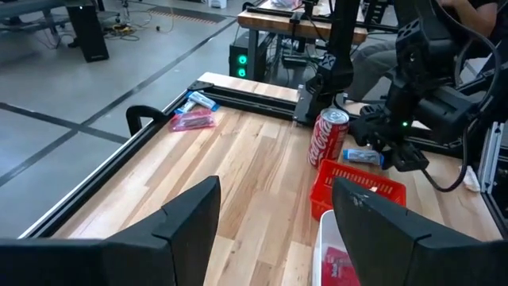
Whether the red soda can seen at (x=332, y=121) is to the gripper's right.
Yes.
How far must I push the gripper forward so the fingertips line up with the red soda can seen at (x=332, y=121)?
The gripper's remaining advance to be level with the red soda can seen at (x=332, y=121) is 37.3 cm.
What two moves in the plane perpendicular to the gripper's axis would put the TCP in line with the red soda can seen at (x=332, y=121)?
The sideways and vertical offset from the gripper's axis to the red soda can seen at (x=332, y=121) is 13.2 cm right and 6.8 cm down.
